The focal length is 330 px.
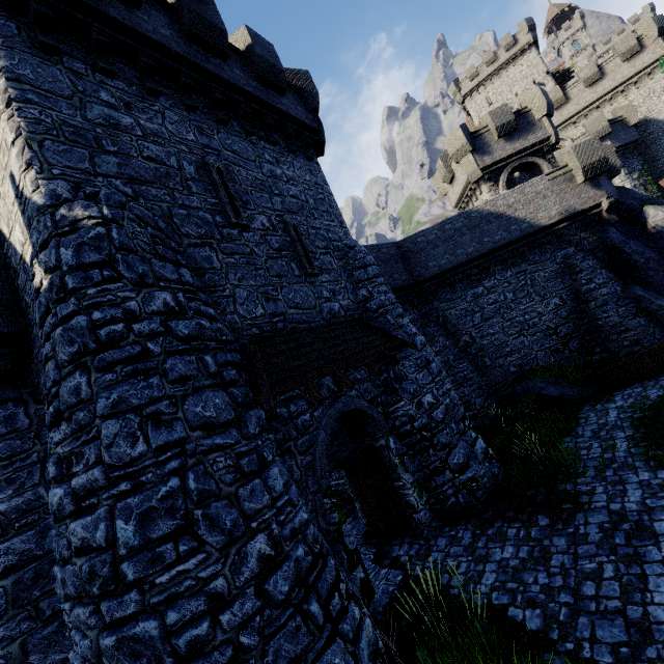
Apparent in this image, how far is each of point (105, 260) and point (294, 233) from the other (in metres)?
5.67

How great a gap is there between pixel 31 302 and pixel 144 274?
114 inches

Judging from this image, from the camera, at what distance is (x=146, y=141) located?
24.5 ft

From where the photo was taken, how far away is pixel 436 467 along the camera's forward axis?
10.2m

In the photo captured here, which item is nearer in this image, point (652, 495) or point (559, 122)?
point (652, 495)

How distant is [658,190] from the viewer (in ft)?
98.2

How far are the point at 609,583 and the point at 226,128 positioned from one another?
44.8 ft

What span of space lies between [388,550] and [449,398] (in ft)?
16.6

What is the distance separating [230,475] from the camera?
4902 mm

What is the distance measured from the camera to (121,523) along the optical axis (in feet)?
13.7

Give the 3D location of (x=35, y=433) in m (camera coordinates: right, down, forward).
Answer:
(-6.02, 2.06, 6.75)

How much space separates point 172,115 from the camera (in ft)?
27.5

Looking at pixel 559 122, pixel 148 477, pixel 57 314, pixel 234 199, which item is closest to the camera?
pixel 148 477

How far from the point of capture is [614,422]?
36.8ft

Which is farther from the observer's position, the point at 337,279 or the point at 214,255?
the point at 337,279

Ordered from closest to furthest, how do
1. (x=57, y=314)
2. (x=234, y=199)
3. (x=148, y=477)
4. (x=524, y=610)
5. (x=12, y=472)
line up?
(x=148, y=477)
(x=57, y=314)
(x=524, y=610)
(x=12, y=472)
(x=234, y=199)

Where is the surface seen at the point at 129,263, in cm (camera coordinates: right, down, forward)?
(-336, -114, 550)

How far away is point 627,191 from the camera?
18.8 meters

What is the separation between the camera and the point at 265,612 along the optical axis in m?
4.42

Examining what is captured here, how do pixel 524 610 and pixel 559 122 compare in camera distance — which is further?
pixel 559 122

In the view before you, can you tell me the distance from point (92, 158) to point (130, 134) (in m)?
1.30

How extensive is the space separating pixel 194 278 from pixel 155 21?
7315mm

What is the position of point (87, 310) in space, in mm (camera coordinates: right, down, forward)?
(-3726, -324, 5062)
